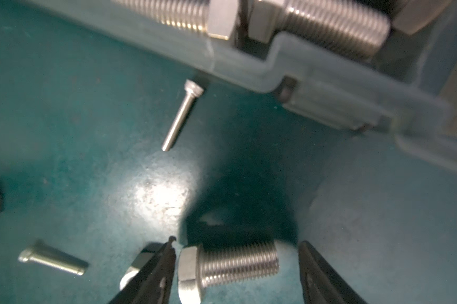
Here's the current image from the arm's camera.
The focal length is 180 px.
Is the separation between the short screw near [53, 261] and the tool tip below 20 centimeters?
yes

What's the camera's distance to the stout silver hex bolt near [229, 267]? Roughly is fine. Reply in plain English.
The distance from the camera to the stout silver hex bolt near [229, 267] is 9 centimeters.

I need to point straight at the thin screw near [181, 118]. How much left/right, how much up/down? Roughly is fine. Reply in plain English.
Centering the claw on the thin screw near [181, 118] means moving it 3 centimeters to the left and 6 centimeters up.

